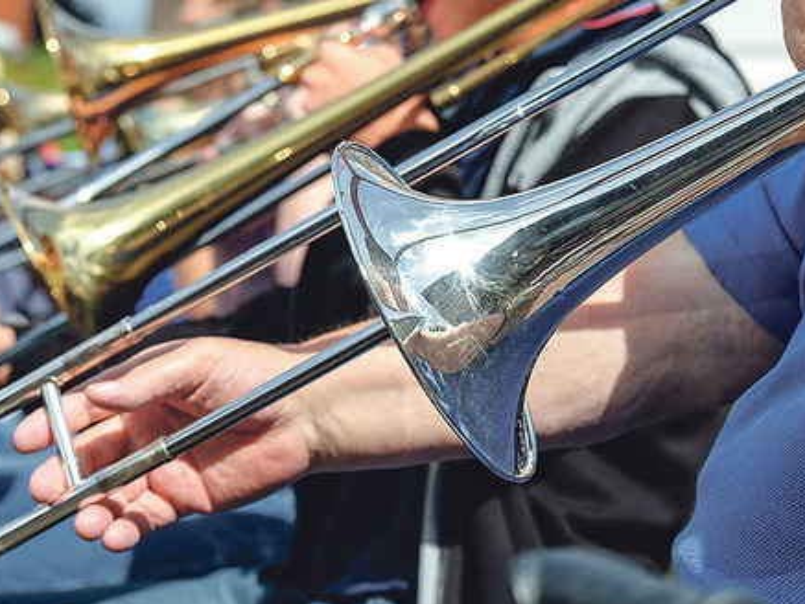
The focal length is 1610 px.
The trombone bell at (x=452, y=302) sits 90.6 centimeters from the camera.
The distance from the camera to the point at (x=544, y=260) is 91.0 centimeters.
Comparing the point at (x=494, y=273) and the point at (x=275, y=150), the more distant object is the point at (x=275, y=150).
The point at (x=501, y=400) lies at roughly 93.4 centimeters from the camera.
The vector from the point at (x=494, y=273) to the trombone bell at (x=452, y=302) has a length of 2.9 centimeters.
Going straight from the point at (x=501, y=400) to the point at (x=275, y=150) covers 41.4 centimeters.
